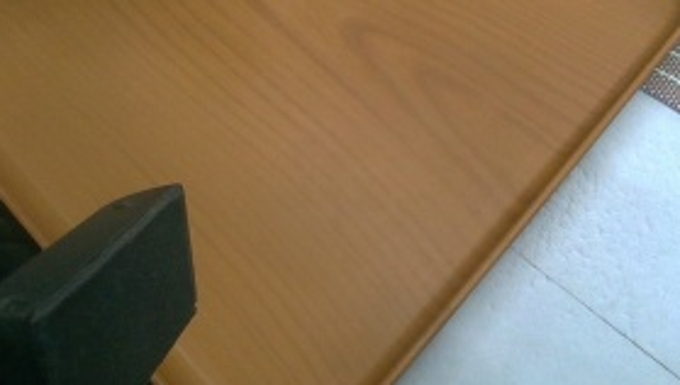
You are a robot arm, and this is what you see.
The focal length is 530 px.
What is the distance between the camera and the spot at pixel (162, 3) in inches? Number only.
9.8
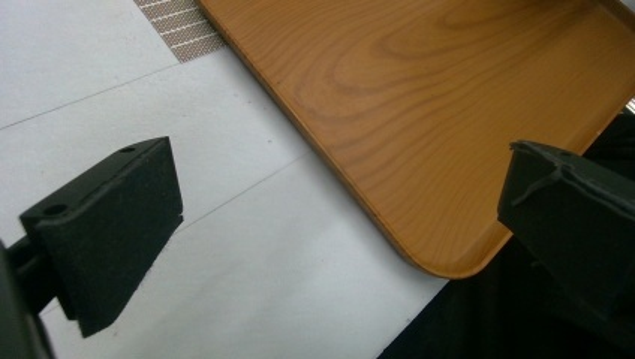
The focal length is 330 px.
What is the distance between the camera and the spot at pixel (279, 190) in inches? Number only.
7.2
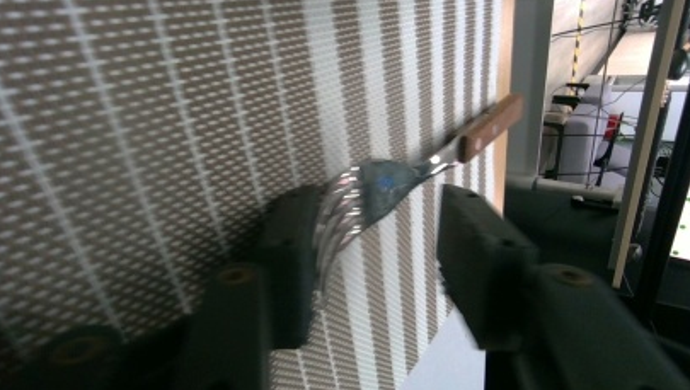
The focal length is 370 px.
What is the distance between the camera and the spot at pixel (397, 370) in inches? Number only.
6.8
